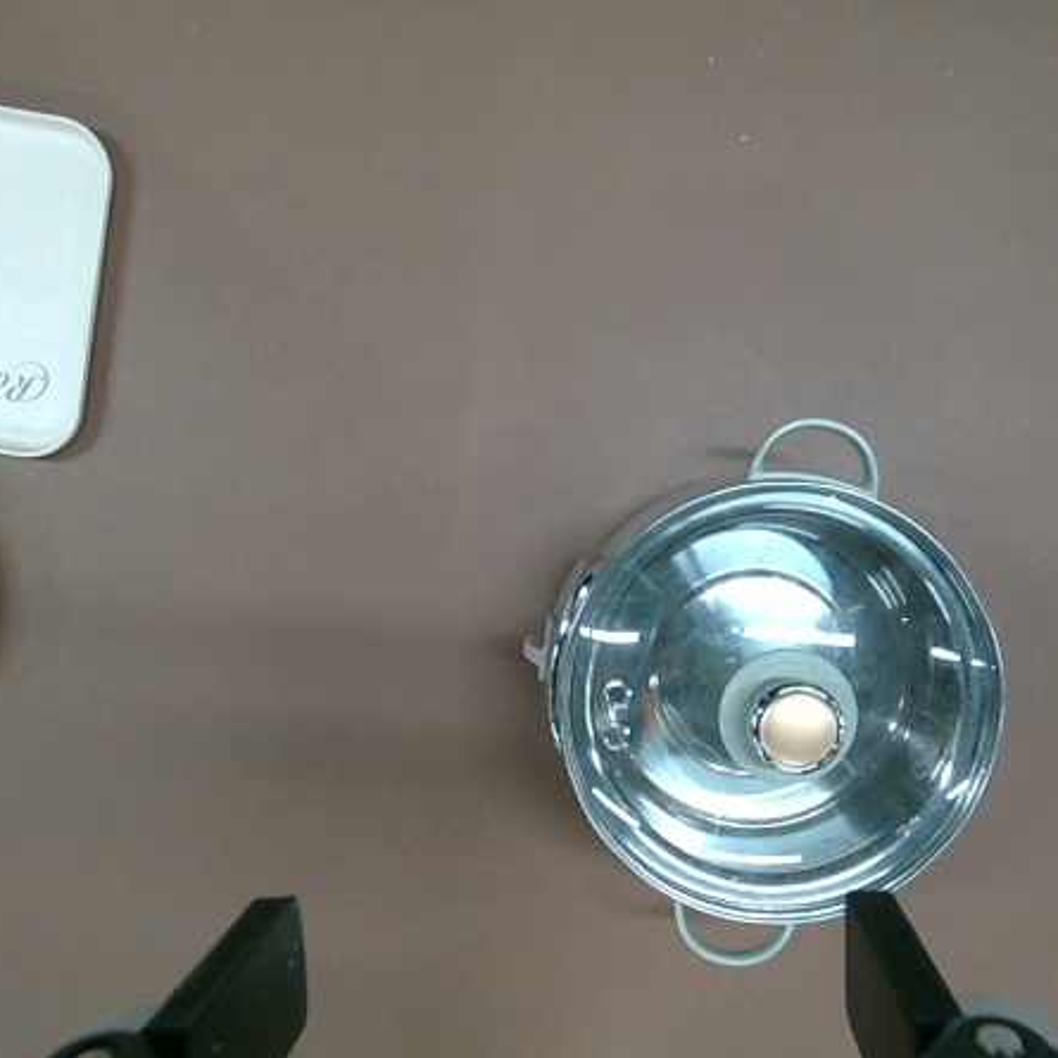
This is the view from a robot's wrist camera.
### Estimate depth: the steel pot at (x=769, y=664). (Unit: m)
~0.462 m

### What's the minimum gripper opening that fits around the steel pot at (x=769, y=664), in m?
~0.237 m

